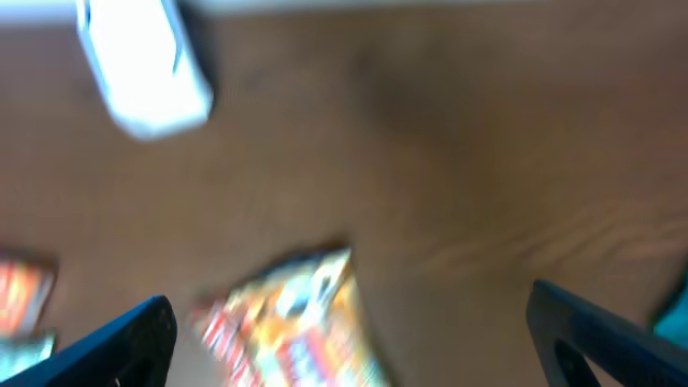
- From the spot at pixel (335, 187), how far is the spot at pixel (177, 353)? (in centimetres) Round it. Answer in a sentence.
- The direct distance between the spot at pixel (335, 187) and the spot at pixel (177, 353) works out to 24 centimetres.
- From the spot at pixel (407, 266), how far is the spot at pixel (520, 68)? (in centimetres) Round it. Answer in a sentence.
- The direct distance between the spot at pixel (407, 266) and the spot at pixel (520, 68) works out to 27 centimetres.
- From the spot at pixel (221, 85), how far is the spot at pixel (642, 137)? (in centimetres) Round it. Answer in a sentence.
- The direct distance between the spot at pixel (221, 85) and the spot at pixel (642, 137) works out to 50 centimetres.
